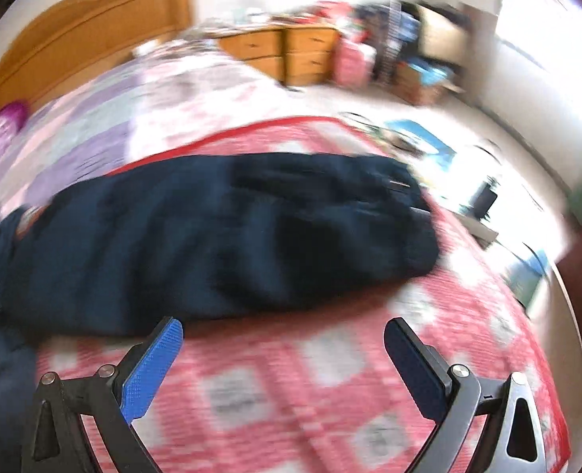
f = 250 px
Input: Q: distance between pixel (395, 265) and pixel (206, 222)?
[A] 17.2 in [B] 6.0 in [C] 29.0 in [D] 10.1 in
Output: [B] 6.0 in
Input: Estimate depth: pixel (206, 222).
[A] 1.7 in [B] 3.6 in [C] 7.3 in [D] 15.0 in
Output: [C] 7.3 in
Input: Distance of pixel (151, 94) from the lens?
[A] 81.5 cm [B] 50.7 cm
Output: [B] 50.7 cm
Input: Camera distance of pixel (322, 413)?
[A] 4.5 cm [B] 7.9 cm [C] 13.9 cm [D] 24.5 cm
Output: [C] 13.9 cm
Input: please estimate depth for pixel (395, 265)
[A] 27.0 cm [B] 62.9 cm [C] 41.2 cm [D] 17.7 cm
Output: [D] 17.7 cm
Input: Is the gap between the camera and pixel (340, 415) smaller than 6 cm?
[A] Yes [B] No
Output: [B] No
